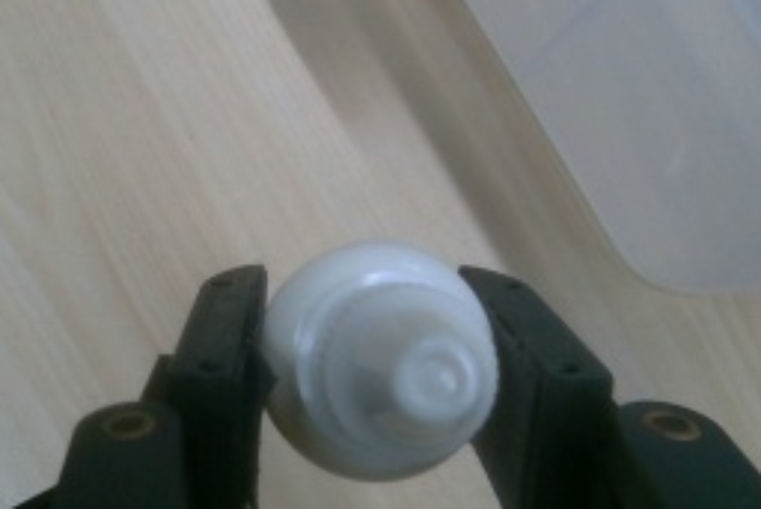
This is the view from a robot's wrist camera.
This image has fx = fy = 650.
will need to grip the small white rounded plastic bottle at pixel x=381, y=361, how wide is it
Around 2.8 centimetres, I'd say.
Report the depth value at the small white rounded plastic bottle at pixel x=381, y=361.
Somewhere near 7.4 centimetres.
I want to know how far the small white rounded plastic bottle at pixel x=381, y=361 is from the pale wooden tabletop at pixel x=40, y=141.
~15.8 centimetres
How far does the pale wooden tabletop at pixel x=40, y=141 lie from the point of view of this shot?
Depth: 19.6 centimetres.
